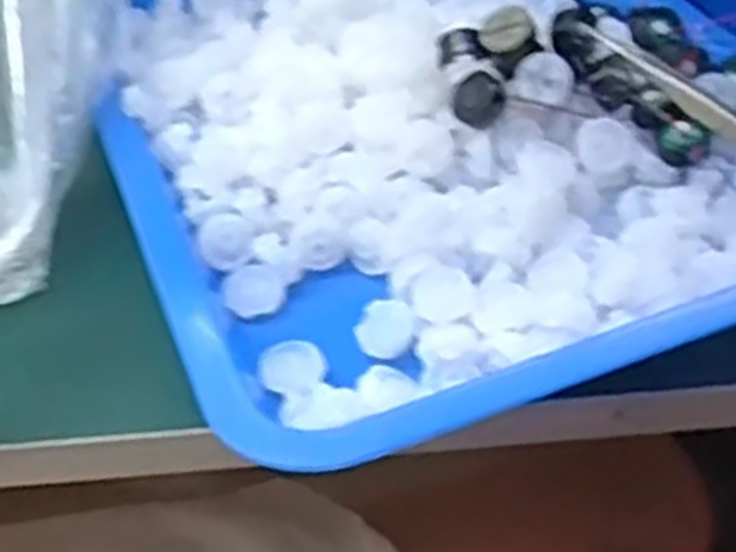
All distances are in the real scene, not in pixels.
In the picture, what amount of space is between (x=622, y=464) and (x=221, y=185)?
27.7 centimetres

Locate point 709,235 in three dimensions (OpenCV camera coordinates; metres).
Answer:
(0.121, -0.014, 0.377)

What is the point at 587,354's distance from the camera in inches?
13.66

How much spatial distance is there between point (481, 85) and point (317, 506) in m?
0.22

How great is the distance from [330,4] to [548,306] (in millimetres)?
193

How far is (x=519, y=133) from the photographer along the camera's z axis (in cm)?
41.3

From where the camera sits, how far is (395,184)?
40.5 centimetres

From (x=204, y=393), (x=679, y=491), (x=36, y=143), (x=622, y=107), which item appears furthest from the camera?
(x=679, y=491)

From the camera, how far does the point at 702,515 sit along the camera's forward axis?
0.56m

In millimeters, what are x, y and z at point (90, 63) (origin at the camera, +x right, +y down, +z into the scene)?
(-110, -84, 437)

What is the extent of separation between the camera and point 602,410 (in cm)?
35.4

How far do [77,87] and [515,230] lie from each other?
18.0 centimetres

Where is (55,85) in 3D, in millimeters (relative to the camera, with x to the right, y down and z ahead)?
(-116, -71, 411)

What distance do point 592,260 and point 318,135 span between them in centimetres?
12.6

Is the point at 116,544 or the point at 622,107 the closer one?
the point at 622,107

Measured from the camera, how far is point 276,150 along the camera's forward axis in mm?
427

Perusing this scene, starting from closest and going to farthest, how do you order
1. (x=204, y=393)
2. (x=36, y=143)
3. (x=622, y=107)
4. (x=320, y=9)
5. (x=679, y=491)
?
1. (x=204, y=393)
2. (x=36, y=143)
3. (x=622, y=107)
4. (x=320, y=9)
5. (x=679, y=491)

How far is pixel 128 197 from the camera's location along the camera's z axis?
0.40m

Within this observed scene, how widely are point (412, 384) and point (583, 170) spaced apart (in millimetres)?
118

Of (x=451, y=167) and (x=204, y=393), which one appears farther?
(x=451, y=167)

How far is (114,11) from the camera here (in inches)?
18.10

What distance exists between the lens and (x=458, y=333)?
1.167 ft

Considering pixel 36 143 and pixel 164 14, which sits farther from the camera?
pixel 164 14
